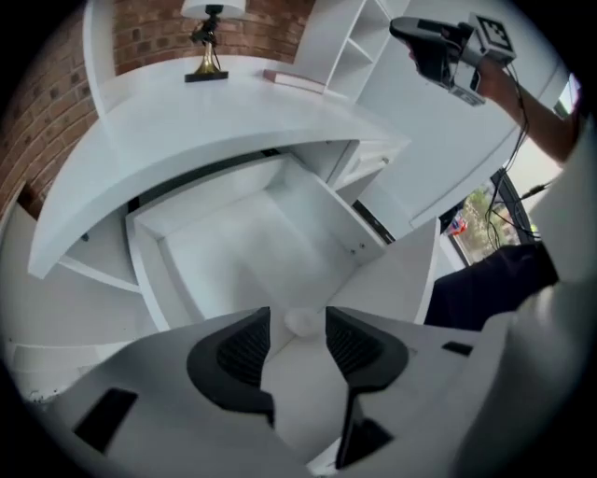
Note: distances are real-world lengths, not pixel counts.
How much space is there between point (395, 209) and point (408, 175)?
0.979ft

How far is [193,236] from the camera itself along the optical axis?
221mm

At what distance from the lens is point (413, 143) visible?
0.67m

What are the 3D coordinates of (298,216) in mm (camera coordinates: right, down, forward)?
(-1, -48, 308)

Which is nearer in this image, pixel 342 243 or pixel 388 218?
pixel 342 243

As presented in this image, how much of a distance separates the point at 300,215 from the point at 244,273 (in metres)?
0.17

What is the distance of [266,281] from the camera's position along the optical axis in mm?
234

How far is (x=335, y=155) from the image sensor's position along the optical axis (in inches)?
9.75

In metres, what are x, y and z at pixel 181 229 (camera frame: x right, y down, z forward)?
(-0.220, -0.016, 0.218)

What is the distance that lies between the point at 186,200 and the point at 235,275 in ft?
0.48

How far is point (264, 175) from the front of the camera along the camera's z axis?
270 millimetres

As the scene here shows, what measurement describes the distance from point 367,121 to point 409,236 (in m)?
0.30

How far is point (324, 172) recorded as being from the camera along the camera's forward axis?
284mm

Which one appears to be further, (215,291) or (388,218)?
(388,218)

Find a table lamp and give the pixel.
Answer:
(210, 42)

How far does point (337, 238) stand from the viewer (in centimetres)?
30.8

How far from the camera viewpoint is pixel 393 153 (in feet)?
1.47

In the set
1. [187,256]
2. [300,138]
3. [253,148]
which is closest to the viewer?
[253,148]
